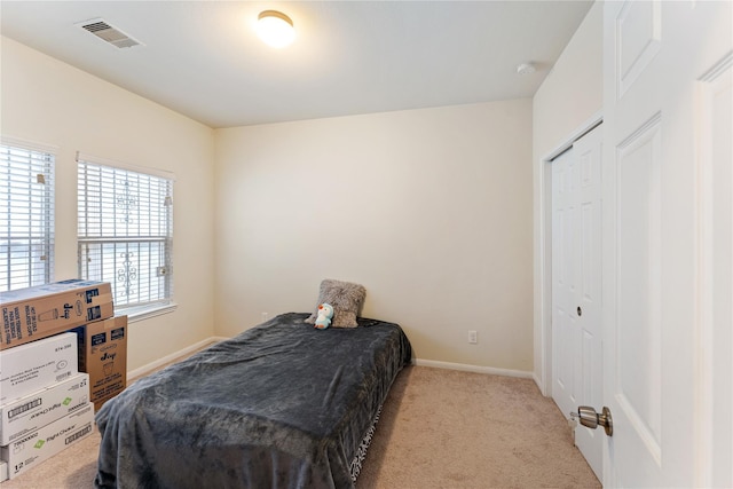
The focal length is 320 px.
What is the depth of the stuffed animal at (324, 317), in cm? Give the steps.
Edge pixels: (327, 303), (321, 329)
Real size ~ 26.6 cm
Size in pixels = sqrt((327 - 321)**2 + (329 - 303)**2) = 27 px
Depth = focal length * real size / size in pixels = 320 * 26.6 / 27 = 315.3 cm
